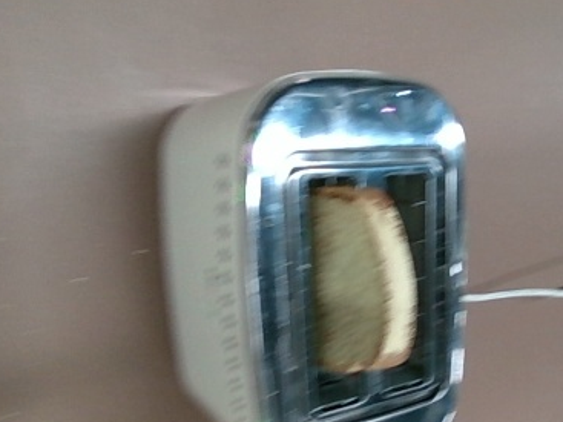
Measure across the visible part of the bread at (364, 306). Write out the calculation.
Actual size ≈ 10.0 cm
Edge pixels: (361, 189), (367, 370)
Size in the image = √((367 − 361)² + (370 − 189)²) = 181 px
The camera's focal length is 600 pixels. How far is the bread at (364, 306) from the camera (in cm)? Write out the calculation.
Distance from the camera = focal length × actual size ÷ size in the image = 600 × 10.0 ÷ 181 = 33.1 cm
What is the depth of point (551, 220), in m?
0.70
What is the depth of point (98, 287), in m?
0.44
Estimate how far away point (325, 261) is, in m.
0.34
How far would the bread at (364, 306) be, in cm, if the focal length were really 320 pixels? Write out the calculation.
Distance from the camera = focal length × actual size ÷ size in the image = 320 × 10.0 ÷ 181 = 17.7 cm
